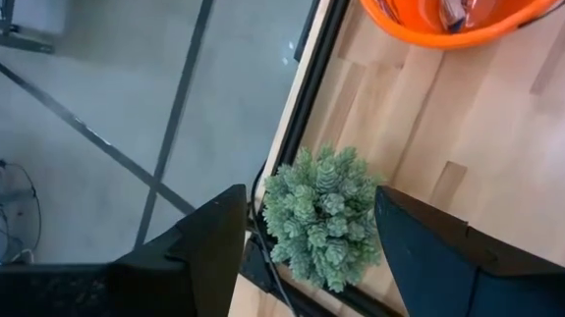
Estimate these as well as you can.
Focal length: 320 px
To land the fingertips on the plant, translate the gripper 24 mm right, 121 mm down and 181 mm forward.
